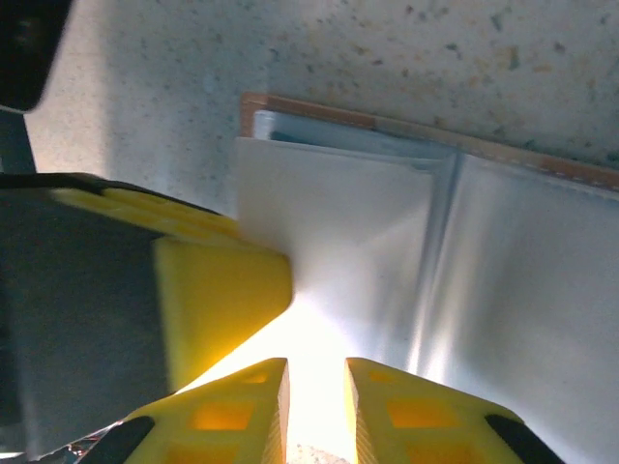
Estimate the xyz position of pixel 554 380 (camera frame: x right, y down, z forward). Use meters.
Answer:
(0.051, 0.030, 0.078)

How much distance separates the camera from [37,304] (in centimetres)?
7.9

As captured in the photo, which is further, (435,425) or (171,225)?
(171,225)

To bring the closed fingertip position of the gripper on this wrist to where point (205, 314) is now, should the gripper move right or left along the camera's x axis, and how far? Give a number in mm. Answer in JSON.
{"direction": "left", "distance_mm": 25}

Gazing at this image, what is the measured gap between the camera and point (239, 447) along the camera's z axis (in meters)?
0.056

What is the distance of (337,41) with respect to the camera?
108 millimetres

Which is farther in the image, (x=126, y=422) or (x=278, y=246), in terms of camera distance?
(x=278, y=246)

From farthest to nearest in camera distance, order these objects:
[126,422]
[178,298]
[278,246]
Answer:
[278,246]
[178,298]
[126,422]

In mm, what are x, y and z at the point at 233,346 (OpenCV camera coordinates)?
(-19, 27, 92)

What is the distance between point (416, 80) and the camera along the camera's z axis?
9.4 cm

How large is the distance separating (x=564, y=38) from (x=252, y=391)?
3.53 inches

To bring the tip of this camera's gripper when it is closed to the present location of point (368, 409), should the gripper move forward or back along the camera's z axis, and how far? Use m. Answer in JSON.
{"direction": "back", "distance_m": 0.028}

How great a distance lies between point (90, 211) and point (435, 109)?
8.3 cm

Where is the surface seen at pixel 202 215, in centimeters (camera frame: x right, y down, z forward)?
(-3.6, -0.7, 12.6)

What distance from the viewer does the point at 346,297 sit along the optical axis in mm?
103

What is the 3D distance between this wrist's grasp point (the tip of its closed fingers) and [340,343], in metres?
0.016

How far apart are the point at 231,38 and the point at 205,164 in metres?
0.059

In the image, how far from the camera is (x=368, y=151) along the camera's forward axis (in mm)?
94

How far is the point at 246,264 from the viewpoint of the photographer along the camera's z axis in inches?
3.65

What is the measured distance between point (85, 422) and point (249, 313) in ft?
0.142

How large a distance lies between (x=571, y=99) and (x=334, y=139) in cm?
5.3

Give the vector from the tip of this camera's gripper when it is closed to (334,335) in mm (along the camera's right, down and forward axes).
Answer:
(5, -6, 13)

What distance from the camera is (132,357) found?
3.27 inches

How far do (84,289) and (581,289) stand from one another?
3.91 inches

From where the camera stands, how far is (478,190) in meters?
0.081

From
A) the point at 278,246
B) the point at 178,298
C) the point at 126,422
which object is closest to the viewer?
the point at 126,422

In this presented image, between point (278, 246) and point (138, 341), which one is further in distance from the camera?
point (278, 246)
